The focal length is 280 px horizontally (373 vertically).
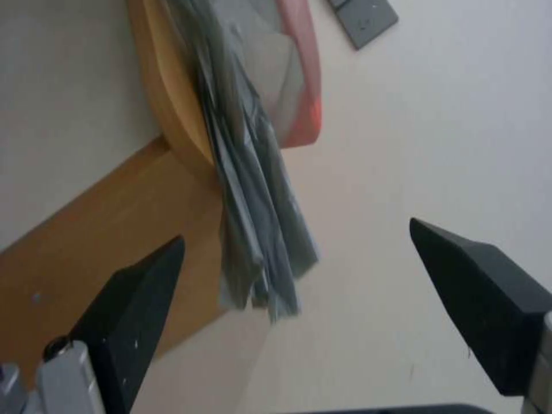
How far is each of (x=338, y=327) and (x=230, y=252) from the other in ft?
0.963

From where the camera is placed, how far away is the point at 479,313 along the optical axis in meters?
0.083

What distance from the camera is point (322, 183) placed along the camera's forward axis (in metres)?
0.476

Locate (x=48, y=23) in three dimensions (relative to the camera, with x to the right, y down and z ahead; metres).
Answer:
(-0.177, -0.107, 0.215)

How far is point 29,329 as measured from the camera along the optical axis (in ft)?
0.784

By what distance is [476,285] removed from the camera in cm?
8.3

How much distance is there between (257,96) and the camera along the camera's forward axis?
200 millimetres

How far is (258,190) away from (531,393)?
139 millimetres

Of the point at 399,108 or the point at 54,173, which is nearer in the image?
the point at 54,173

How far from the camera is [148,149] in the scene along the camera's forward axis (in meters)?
0.162

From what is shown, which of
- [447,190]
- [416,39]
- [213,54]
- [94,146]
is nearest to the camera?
[94,146]

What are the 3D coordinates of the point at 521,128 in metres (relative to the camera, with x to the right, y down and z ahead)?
(0.367, -0.090, 0.412)

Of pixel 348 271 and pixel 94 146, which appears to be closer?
pixel 94 146

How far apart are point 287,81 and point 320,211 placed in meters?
0.269

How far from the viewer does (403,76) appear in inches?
19.04

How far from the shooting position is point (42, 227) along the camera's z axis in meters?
0.170

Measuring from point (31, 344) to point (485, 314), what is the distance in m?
0.345

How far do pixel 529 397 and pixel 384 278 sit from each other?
358 millimetres

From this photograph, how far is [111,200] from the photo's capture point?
17.7cm

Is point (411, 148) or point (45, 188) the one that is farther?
point (411, 148)

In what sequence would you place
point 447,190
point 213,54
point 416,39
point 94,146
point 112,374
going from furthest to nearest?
point 416,39, point 447,190, point 213,54, point 94,146, point 112,374

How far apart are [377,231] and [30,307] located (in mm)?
413

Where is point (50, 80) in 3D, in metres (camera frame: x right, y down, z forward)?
(-0.161, -0.068, 0.197)
